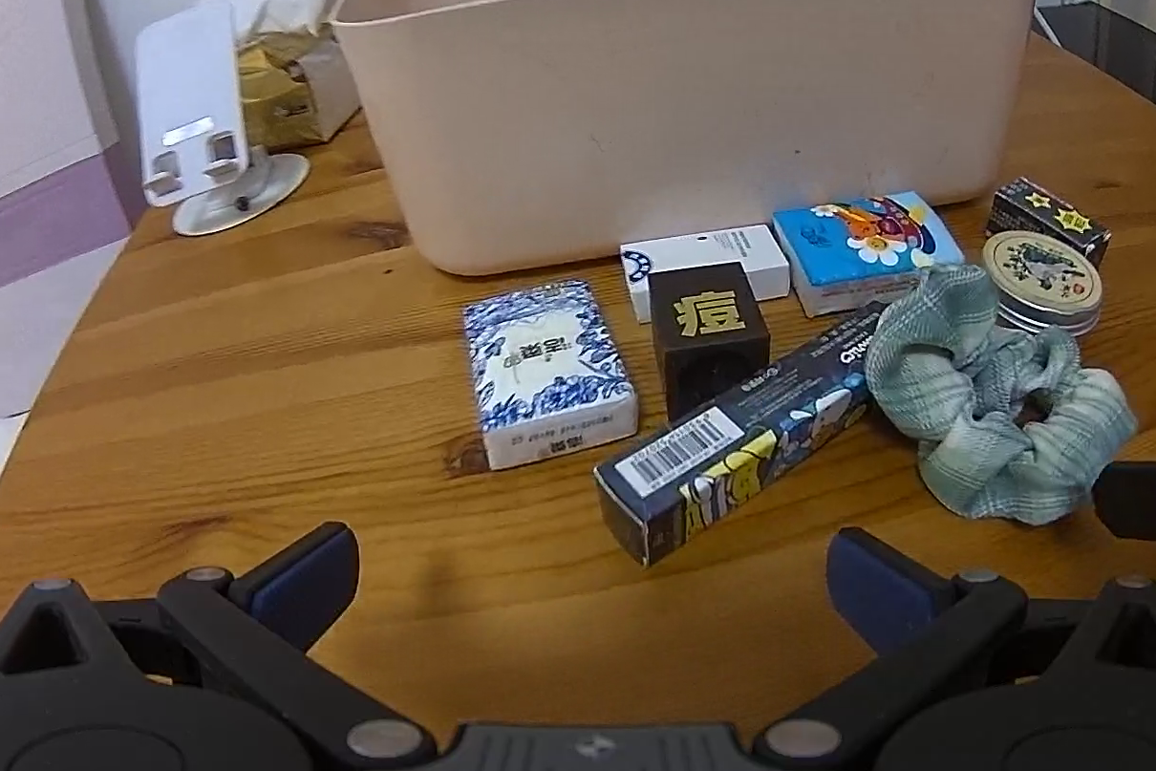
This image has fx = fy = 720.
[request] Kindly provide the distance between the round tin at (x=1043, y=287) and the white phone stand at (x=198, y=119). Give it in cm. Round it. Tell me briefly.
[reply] Roughly 42 cm.
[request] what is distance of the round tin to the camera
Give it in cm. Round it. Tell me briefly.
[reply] That's 22 cm.
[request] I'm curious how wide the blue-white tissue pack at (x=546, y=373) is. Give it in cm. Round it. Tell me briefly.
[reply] Somewhere near 5 cm.
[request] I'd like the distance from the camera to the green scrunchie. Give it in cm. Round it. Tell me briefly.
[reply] Somewhere near 20 cm.
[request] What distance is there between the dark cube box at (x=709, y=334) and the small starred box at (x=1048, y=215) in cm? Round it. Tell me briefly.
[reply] Close to 17 cm.
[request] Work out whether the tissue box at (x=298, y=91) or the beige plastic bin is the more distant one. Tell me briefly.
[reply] My answer is the tissue box.
